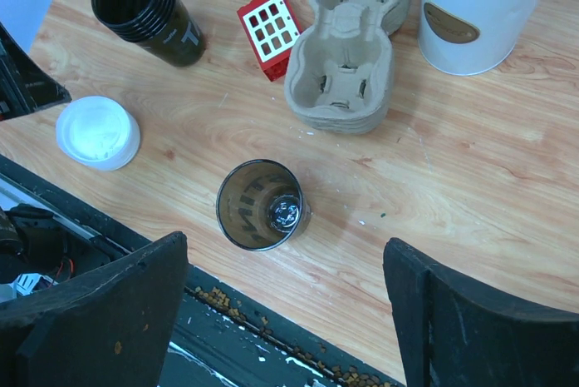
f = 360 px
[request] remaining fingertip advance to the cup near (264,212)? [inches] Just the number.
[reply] 7.0
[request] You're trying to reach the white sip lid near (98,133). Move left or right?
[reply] left
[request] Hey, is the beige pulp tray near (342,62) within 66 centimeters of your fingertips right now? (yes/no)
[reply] yes
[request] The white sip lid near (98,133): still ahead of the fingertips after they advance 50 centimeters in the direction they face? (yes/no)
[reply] no
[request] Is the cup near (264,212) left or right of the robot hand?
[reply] left
